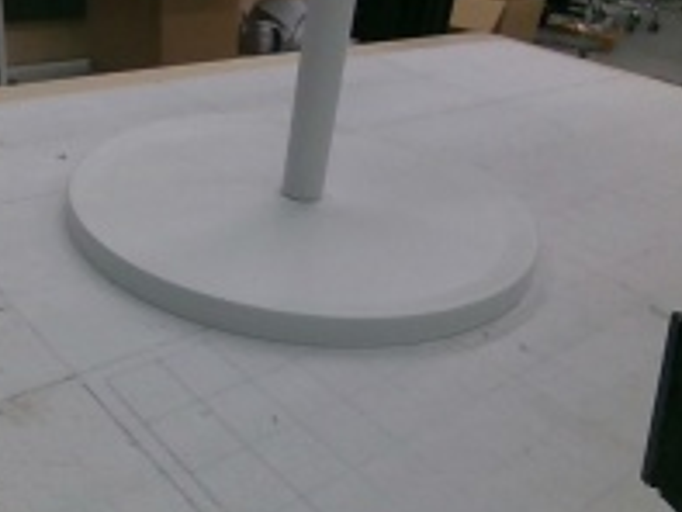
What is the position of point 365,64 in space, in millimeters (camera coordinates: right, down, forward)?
(17, -156, 632)

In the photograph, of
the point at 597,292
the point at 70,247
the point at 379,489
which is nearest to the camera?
the point at 379,489

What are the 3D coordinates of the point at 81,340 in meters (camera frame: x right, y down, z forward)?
(-0.087, 0.028, 0.242)

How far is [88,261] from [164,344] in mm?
62

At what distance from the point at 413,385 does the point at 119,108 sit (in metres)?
0.288

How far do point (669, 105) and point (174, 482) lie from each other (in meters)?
0.567

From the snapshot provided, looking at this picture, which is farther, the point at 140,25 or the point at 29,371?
the point at 140,25

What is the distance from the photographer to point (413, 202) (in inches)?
14.11

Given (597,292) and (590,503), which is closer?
(590,503)

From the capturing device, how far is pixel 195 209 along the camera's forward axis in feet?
1.047

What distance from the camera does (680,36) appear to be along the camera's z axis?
408.3cm

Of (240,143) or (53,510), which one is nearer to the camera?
(53,510)

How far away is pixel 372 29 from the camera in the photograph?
2.666m

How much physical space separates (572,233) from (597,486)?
0.183 metres

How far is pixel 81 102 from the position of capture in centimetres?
45.5

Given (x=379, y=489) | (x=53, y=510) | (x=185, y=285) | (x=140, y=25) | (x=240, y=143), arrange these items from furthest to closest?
(x=140, y=25) > (x=240, y=143) > (x=185, y=285) > (x=379, y=489) > (x=53, y=510)

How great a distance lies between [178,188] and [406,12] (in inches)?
90.08

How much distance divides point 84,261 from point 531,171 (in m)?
0.272

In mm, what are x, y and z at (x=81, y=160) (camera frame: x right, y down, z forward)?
(-122, -45, 344)

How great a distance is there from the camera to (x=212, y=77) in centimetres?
53.9

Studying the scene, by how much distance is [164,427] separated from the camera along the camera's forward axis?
0.696ft

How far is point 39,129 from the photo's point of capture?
40.3cm

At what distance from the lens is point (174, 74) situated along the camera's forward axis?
532 mm
